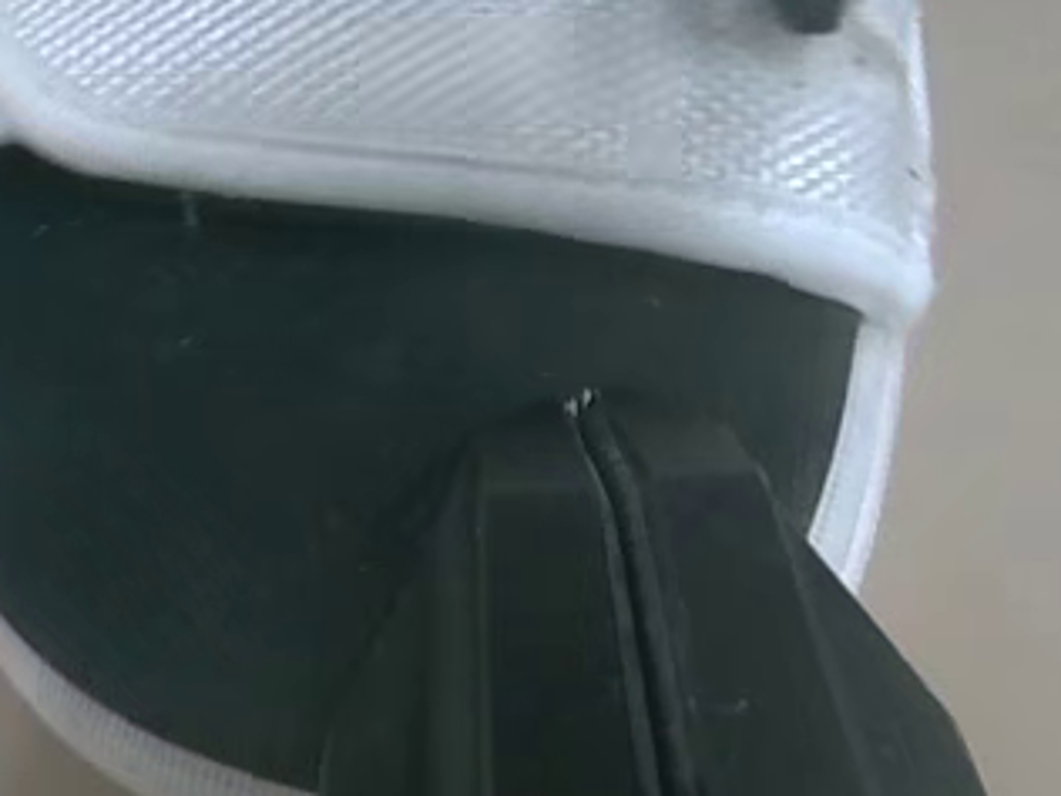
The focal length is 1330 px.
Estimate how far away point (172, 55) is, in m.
0.103
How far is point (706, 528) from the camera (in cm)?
6.9
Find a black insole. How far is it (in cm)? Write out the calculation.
Pixel: (186, 411)
Edges: (292, 785), (383, 215)
Apparent size = sqrt((383 - 292)^2 + (785 - 215)^2) = 577 px
Real size ≈ 4.2 cm
Depth = focal length * real size / apparent size = 1330 * 4.2 / 577 = 9.7 cm
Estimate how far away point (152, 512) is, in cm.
10.0
